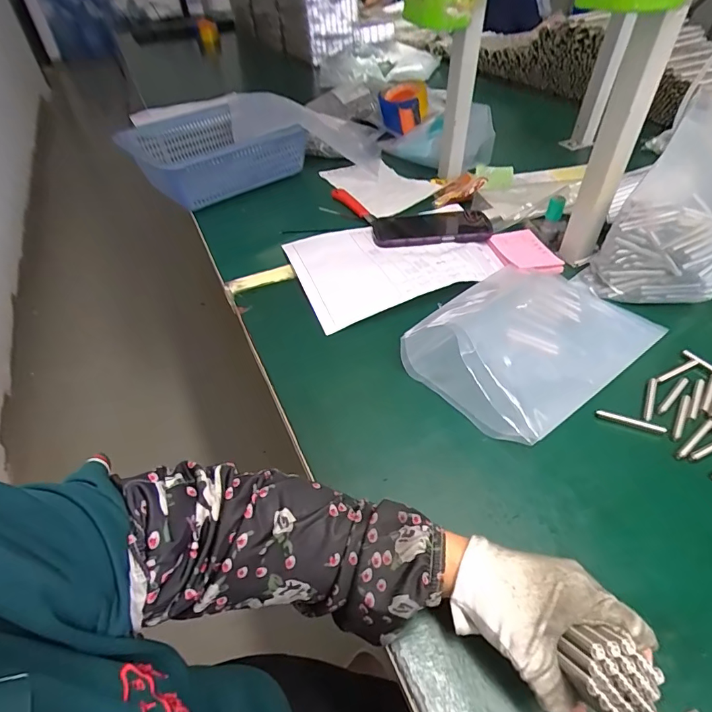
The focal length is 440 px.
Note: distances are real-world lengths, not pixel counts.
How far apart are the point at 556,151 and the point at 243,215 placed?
97.6cm

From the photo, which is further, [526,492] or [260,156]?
[260,156]

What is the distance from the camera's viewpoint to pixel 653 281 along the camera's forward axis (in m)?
0.511

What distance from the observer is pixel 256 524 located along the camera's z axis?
28.9cm

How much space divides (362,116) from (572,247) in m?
0.707

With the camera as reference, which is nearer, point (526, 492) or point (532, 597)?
point (532, 597)

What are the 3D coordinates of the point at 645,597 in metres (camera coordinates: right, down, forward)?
(0.208, 0.174, 0.316)

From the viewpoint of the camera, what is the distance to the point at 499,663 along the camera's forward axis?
0.290 metres

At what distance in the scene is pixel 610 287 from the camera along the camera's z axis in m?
0.553

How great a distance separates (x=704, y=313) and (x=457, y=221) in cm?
36.3

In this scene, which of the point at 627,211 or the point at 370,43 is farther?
the point at 370,43

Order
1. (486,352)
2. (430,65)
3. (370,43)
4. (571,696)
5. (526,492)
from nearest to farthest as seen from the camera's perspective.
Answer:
(571,696)
(526,492)
(486,352)
(430,65)
(370,43)

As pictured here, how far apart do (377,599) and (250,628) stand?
12.76 inches

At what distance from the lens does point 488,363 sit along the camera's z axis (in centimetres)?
40.5

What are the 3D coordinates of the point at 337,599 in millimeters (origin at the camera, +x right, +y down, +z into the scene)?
(-12, 160, 290)

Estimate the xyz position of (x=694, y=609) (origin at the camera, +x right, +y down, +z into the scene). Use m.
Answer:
(0.239, 0.179, 0.310)

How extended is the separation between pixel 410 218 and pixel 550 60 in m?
0.842

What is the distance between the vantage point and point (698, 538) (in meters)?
0.347

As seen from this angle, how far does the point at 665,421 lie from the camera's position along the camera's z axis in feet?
1.366

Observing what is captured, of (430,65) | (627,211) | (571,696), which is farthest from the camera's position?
(430,65)

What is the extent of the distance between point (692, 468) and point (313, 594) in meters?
0.341

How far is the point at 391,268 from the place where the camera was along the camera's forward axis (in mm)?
588

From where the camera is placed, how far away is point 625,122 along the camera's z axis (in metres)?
0.479
